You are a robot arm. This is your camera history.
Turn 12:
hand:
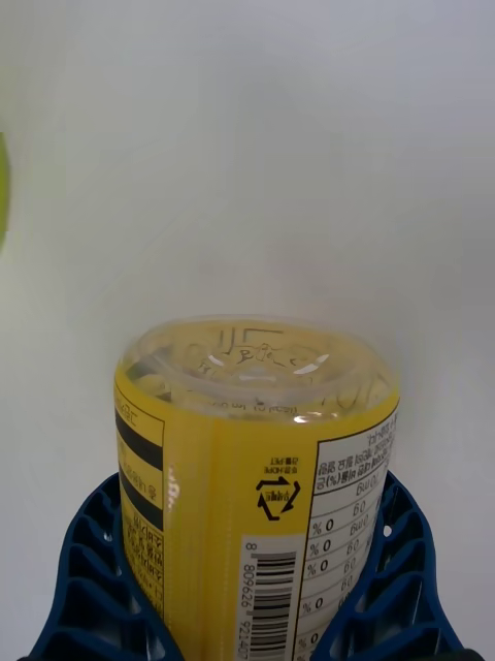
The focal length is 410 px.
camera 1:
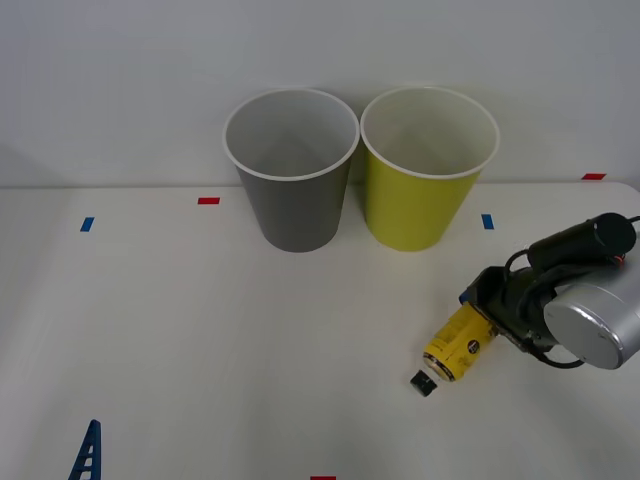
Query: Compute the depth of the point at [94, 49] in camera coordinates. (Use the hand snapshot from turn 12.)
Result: Approx. 7.2 inches
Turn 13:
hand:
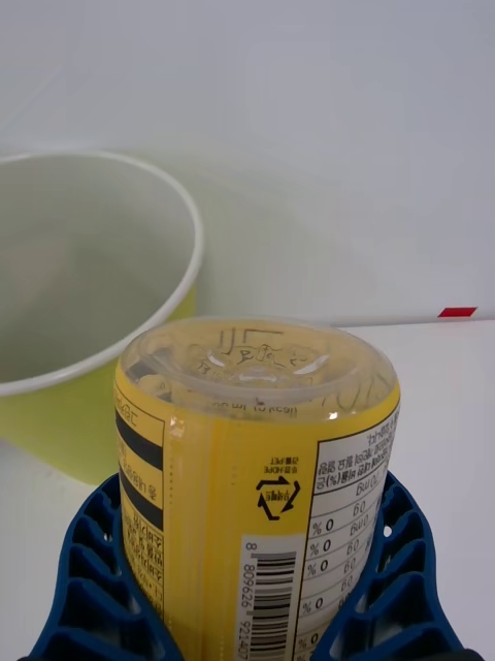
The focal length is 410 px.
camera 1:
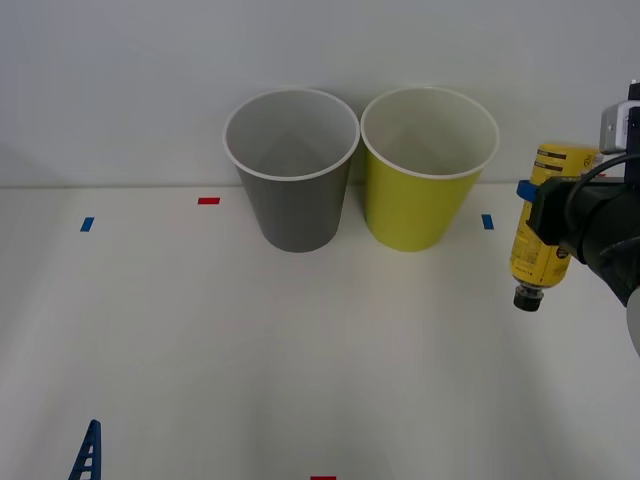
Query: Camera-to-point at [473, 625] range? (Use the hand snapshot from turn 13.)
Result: Approx. 12.7 inches
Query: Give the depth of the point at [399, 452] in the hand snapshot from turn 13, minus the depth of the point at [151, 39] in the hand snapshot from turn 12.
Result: 9.2 inches
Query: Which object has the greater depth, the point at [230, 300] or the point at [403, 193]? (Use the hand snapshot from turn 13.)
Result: The point at [230, 300]
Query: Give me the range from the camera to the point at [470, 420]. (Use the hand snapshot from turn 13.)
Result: Approx. 17.0 inches
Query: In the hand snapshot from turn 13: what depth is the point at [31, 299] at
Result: Approx. 15.2 inches
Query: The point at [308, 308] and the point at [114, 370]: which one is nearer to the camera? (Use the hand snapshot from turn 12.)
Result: The point at [308, 308]
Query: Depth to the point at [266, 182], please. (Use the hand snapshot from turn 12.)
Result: Approx. 6.6 inches
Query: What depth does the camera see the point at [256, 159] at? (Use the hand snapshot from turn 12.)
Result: Approx. 6.6 inches
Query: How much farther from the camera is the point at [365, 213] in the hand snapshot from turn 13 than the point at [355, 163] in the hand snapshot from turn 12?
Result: 8.6 inches
